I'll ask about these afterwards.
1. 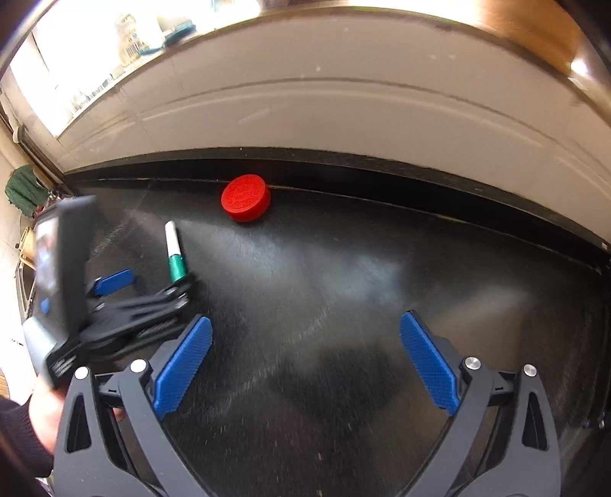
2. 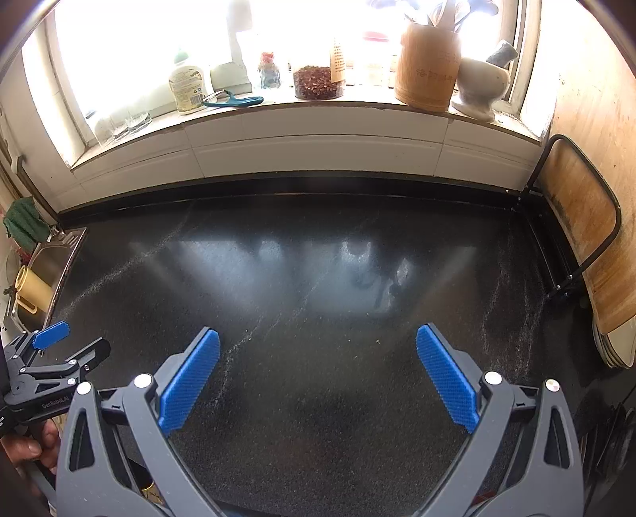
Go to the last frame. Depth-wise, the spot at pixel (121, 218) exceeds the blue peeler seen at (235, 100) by 12.8 cm.
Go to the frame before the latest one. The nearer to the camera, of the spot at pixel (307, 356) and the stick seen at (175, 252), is the spot at pixel (307, 356).
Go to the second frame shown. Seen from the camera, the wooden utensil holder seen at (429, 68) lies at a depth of 23.0 cm.
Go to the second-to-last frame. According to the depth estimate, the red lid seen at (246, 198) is 21.9 cm from the camera.
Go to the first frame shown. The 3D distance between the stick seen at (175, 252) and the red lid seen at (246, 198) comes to 9.2 cm.
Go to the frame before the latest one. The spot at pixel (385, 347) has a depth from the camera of 15.8 cm.
